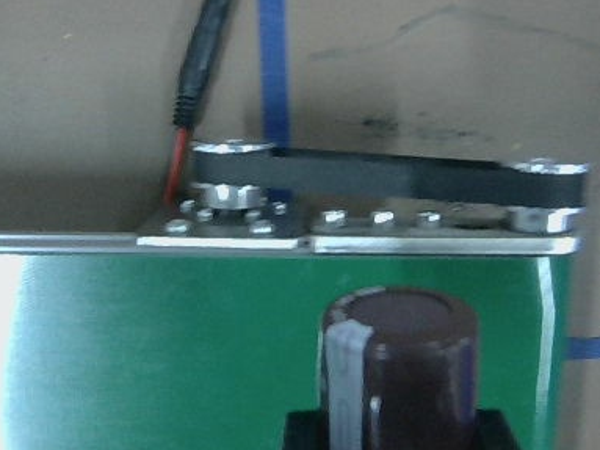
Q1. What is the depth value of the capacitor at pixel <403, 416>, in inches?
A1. 4.9 in

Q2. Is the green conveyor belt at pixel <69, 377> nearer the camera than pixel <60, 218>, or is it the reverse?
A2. the green conveyor belt at pixel <69, 377>

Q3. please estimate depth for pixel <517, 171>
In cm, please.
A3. 18.9 cm

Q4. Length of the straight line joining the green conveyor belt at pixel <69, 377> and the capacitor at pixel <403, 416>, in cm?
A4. 11.2 cm

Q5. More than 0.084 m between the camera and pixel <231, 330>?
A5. yes

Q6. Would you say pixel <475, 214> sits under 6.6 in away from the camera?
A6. no

